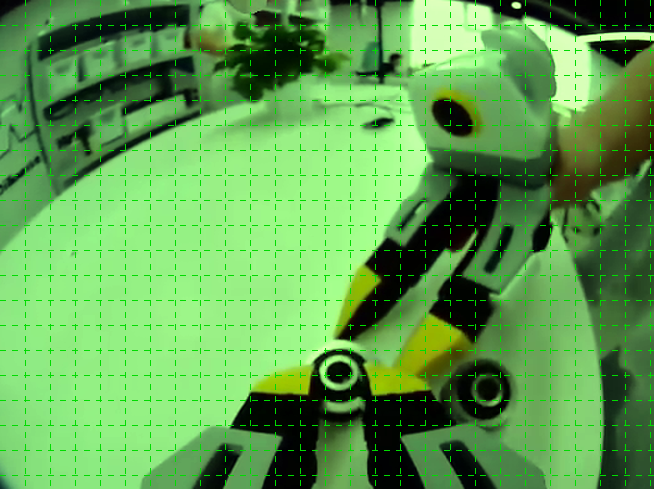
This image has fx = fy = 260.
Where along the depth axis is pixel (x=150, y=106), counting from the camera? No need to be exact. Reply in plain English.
The distance between the lens and pixel (x=150, y=106) is 1704 millimetres.
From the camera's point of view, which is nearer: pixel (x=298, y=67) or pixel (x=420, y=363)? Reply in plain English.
Comparing pixel (x=298, y=67) and pixel (x=420, y=363), the smaller distance from the camera belongs to pixel (x=420, y=363).
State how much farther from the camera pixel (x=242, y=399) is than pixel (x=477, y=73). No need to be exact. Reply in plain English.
Compared with pixel (x=477, y=73), pixel (x=242, y=399) is farther from the lens by 48 millimetres.
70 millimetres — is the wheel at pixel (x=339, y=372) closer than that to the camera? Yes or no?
no
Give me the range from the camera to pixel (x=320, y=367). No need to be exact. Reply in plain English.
The photo places pixel (x=320, y=367) at a depth of 123 millimetres.
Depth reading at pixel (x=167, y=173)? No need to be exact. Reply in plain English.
The estimated depth of pixel (x=167, y=173) from the camera is 430 millimetres.
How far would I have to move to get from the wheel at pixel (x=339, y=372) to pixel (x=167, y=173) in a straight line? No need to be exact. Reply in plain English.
The vector from the wheel at pixel (x=339, y=372) to pixel (x=167, y=173) has a length of 484 millimetres.
